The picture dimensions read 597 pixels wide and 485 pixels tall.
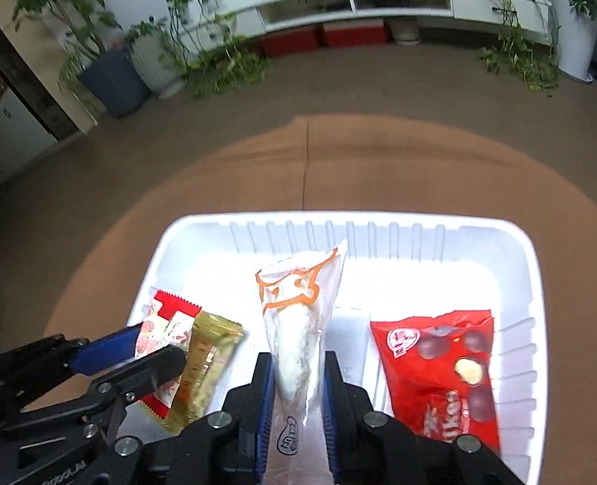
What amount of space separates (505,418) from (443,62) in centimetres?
155.4

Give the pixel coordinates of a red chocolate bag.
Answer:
(440, 372)

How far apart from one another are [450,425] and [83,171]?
218.4 cm

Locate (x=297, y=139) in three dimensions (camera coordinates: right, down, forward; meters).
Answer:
(-0.001, -0.100, 0.290)

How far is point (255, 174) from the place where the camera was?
0.282 m

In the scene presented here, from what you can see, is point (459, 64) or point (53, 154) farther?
point (53, 154)

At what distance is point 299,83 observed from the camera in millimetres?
1326

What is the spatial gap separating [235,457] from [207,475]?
1.2cm

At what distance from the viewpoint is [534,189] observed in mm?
196

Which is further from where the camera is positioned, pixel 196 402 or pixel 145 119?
pixel 145 119

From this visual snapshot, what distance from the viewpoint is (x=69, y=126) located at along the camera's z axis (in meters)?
2.026

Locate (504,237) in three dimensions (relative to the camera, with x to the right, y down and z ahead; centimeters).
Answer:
(12.4, -0.7, 15.7)

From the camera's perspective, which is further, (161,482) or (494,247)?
(494,247)

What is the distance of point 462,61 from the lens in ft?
3.823

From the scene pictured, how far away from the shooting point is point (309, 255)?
0.138m

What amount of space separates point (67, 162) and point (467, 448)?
2.701 metres

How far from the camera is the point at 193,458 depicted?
0.055m

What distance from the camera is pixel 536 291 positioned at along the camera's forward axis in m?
0.133
